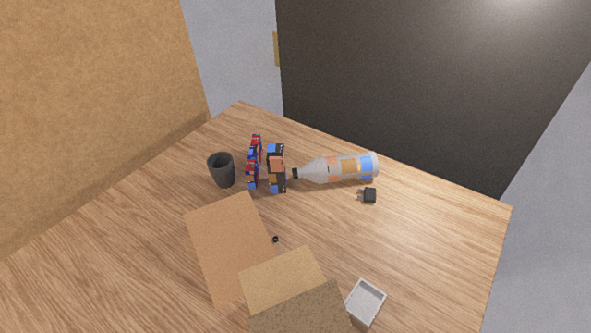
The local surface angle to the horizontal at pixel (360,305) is 0 degrees.
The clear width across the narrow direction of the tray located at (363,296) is 5 centimeters.
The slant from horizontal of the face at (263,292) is 0 degrees.
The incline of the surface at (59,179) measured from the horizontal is 90 degrees.
